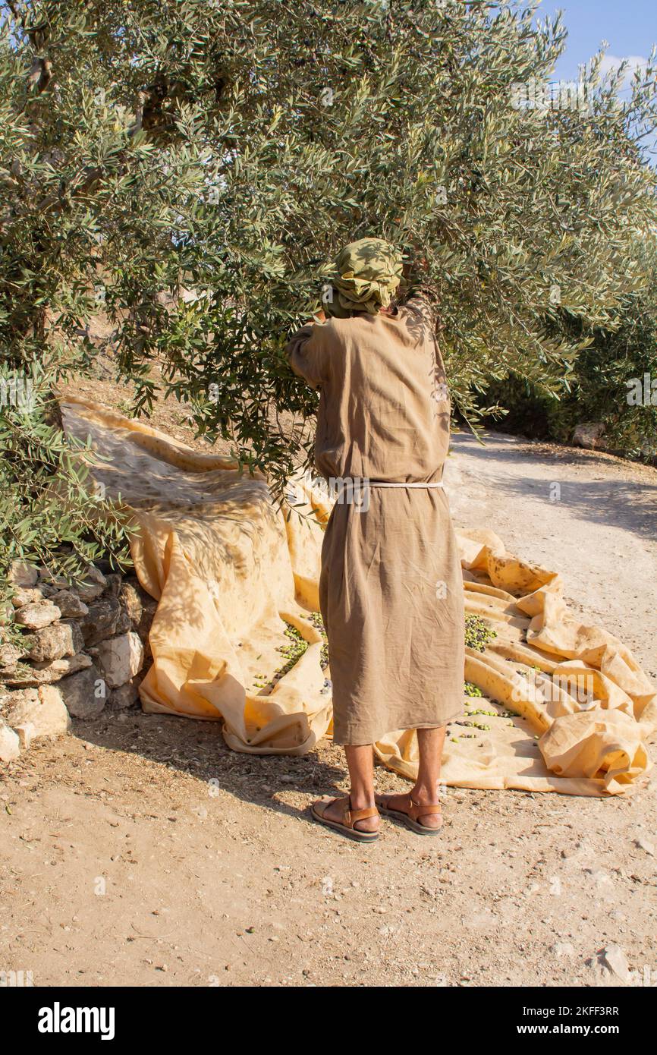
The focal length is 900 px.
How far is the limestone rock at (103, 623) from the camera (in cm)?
500.0
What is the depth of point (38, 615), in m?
4.621
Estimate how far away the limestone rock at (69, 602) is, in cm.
481.2
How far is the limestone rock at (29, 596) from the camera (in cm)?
466.4
